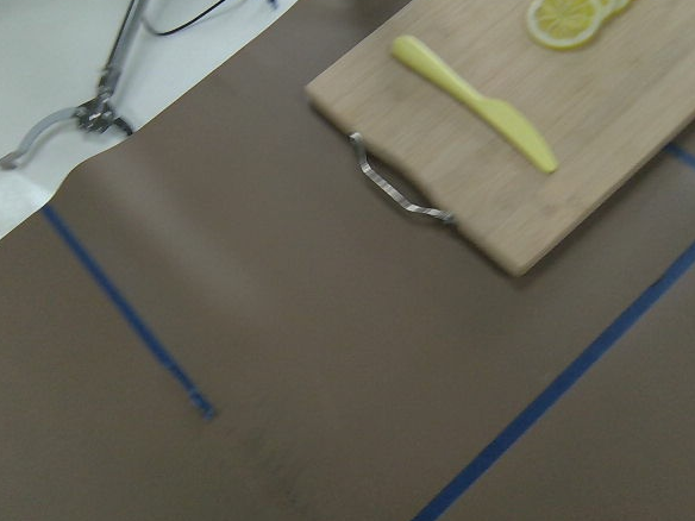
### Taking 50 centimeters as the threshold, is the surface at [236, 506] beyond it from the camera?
No.

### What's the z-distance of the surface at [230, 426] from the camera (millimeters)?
392 millimeters.

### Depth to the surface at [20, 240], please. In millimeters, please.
478 millimeters.

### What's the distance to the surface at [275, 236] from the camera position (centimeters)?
43.9 centimeters.

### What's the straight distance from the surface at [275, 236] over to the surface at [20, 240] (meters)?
0.227 meters.

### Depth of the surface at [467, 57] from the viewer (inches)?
17.6 inches.

